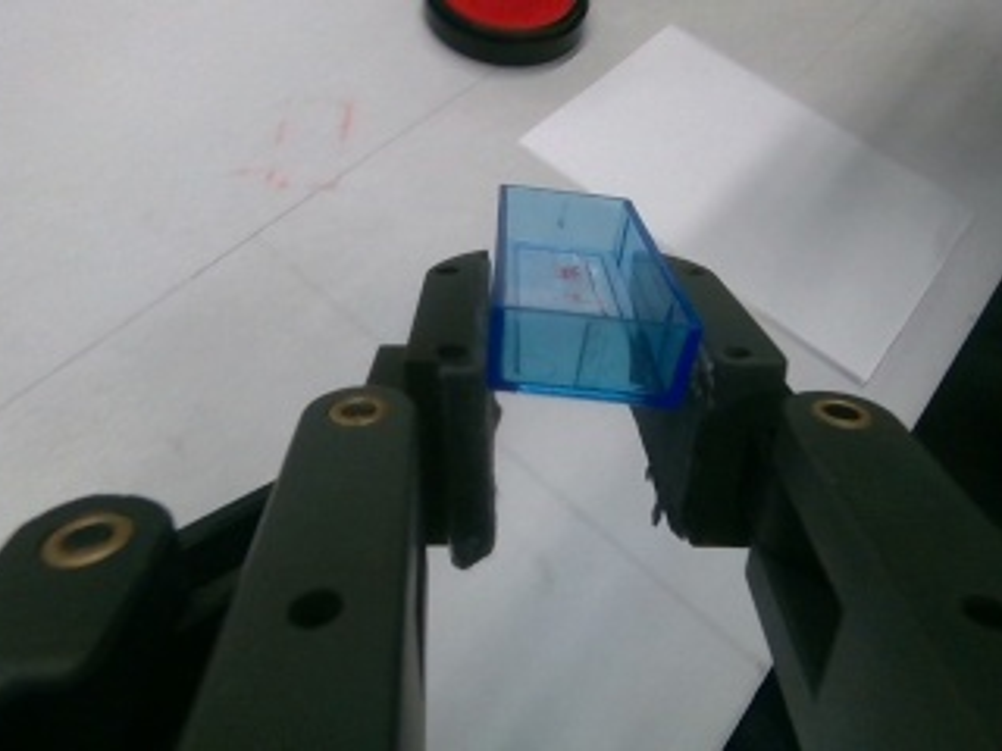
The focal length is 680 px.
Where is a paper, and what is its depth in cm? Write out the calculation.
Position in the image: (771, 198)
Endpoints: (597, 85), (919, 297)
Size in the image = sqrt((919 - 597)^2 + (297 - 85)^2) = 386 px
Real size ≈ 14.6 cm
Depth = focal length * real size / size in the image = 680 * 14.6 / 386 = 25.7 cm
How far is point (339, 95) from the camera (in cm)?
25.6
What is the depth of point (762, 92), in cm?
28.2
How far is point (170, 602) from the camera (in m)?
0.06
